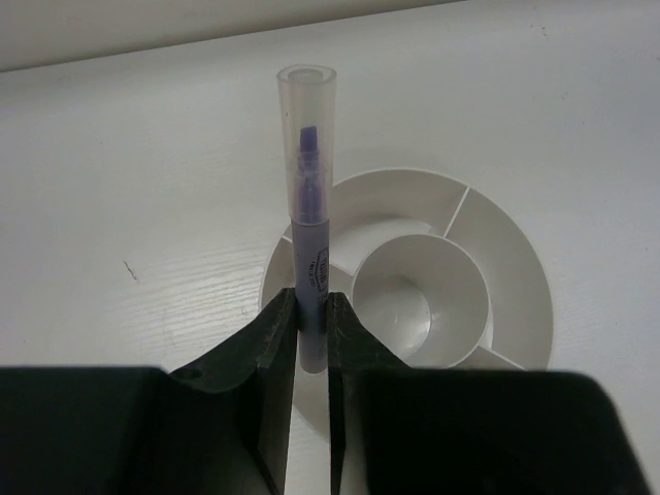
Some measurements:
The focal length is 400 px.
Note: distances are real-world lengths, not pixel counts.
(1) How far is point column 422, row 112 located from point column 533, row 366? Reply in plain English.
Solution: Somewhere around 8.6 inches.
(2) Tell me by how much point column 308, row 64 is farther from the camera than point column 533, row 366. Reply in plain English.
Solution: by 5.5 inches
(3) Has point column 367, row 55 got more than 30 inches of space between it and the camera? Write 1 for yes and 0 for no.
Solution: 0
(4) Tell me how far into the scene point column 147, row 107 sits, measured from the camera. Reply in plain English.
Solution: That's 12.8 inches.
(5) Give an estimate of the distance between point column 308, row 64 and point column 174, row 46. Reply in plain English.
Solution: Straight line: 4.5 inches.
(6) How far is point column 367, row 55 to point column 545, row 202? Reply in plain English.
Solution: Straight line: 7.5 inches.
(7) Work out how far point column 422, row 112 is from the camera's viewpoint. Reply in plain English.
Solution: 13.0 inches from the camera.
